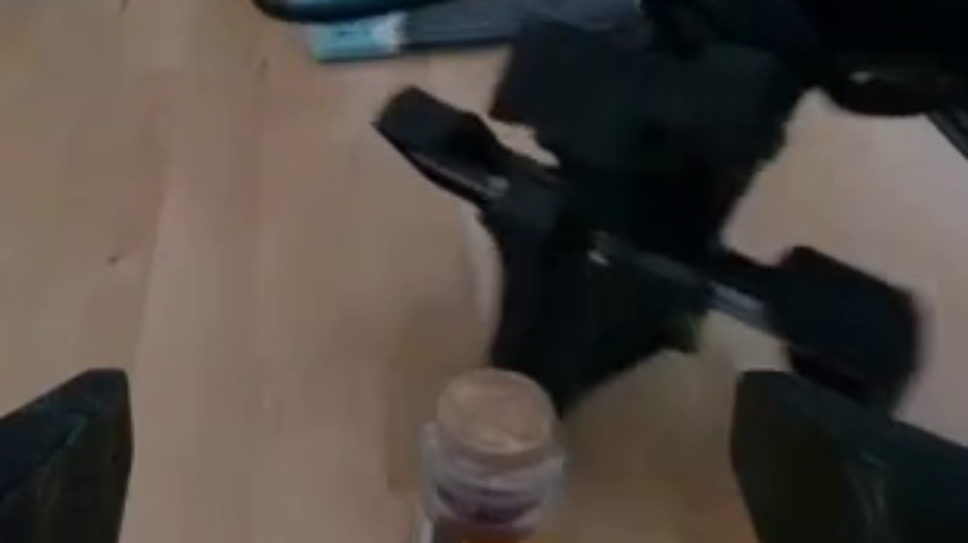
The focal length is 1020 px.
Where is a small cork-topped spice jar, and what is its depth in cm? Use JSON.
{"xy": [494, 466], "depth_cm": 25.3}
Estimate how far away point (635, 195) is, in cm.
28.1
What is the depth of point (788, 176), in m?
0.46
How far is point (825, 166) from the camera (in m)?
0.46
